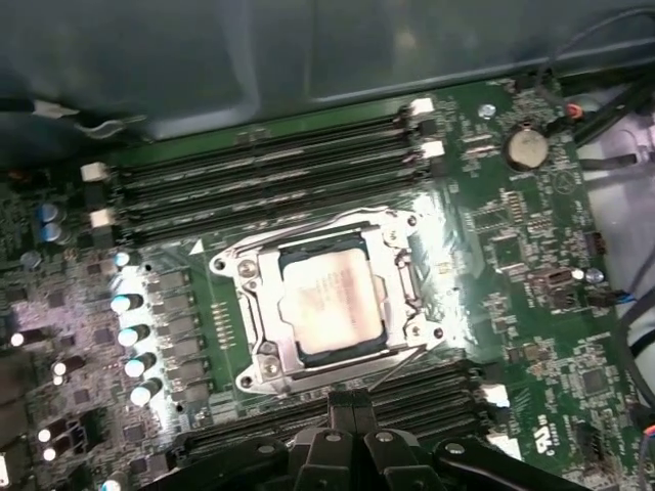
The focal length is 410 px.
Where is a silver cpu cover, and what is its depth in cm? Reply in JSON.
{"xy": [342, 297], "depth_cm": 18.6}
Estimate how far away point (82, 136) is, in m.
0.170
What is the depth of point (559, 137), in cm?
21.0
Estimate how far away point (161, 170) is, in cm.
18.7
